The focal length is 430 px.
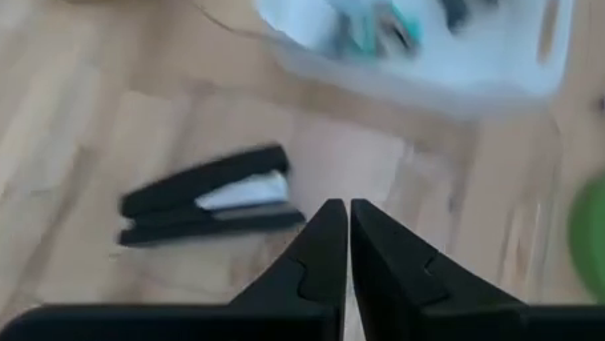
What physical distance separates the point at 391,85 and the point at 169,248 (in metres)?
0.21

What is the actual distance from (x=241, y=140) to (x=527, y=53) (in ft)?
0.74

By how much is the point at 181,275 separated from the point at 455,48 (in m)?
0.28

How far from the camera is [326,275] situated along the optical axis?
68 millimetres

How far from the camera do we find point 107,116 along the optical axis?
1.108 feet

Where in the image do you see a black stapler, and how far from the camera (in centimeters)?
(208, 199), 30.0 centimeters

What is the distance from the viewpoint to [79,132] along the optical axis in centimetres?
33.5

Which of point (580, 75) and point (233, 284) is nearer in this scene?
point (233, 284)

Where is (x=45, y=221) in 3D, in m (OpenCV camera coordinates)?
(-0.189, 0.037, 0.321)

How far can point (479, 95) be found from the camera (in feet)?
0.97

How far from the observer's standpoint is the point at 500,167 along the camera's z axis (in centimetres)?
34.6

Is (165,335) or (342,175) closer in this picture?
(165,335)

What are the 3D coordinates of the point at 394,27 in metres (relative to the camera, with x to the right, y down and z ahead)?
(0.074, -0.115, 0.339)

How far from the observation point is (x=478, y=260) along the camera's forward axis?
0.33m

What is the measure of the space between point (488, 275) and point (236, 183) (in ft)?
0.67

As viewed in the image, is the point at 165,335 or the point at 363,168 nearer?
the point at 165,335

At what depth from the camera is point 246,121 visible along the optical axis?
0.34m

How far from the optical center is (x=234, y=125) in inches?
13.45
